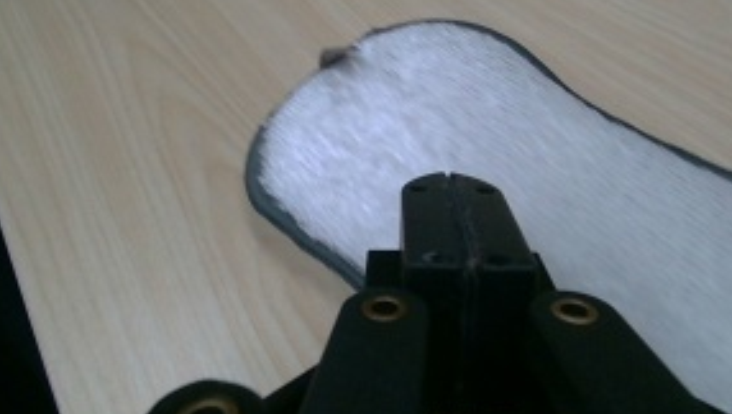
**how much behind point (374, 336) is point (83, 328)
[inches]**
4.0

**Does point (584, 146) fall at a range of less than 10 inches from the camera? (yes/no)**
yes

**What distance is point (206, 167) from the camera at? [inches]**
7.4

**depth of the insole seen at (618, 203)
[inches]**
6.0

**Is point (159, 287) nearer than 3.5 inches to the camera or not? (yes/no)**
no

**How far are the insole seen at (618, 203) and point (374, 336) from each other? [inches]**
4.5

